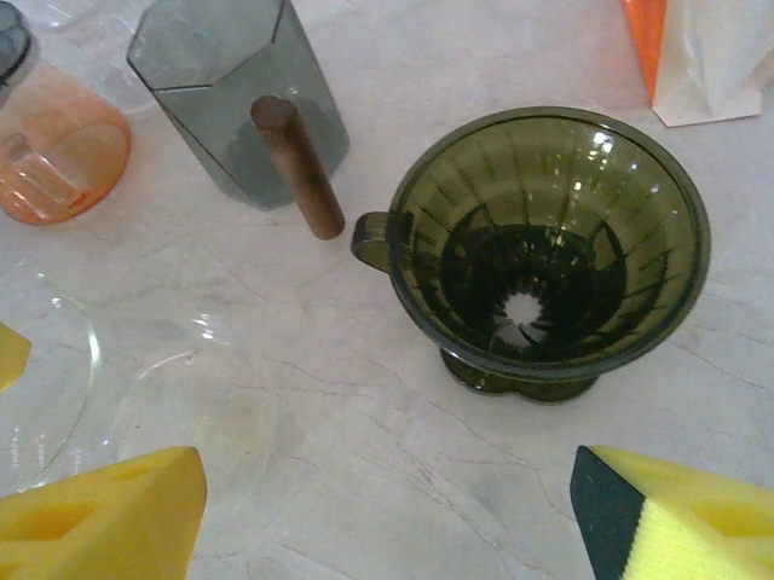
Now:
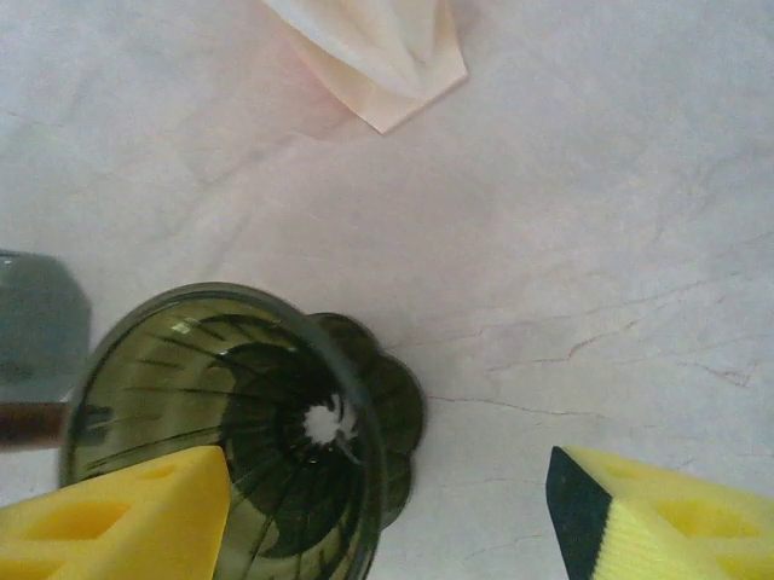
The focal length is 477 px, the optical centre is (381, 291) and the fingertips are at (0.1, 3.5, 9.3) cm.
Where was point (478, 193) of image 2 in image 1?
[735, 197]
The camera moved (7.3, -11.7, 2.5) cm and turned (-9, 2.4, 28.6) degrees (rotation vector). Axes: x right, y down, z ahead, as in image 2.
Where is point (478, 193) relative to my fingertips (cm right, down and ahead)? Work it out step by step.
Same point in image 1: (735, 197)
Lens distortion: small
Corrected for the turn = (735, 197) rotated by (9, -2.4, -28.6) degrees = (620, -41)
Disparity in y = -41 - 193 = -234 px
Pixels from centre = -41 - 291 = -332 px
Depth = (focal length · move down - pixels from centre · move ahead) / disparity = (477 · (-11.7) - (-332) · 2.5) / (-234) = (-5580.9 - (-830)) / (-234) = -4750.9 / (-234) = 20.3 cm
Right of the camera = (x - centre x) · depth / focal length = (478 - 381) · 20.3 / 477 = 4.1 cm
Down from the camera = (y - centre y) · depth / focal length = (193 - 291) · 20.3 / 477 = -4.2 cm
Offset = (right, down, depth) - fingertips = (4.1, -4.2, 20.3) - (0.1, 3.5, 9.3) = (4.0, -7.7, 11.0) cm
Is that point where the fingertips would close? no
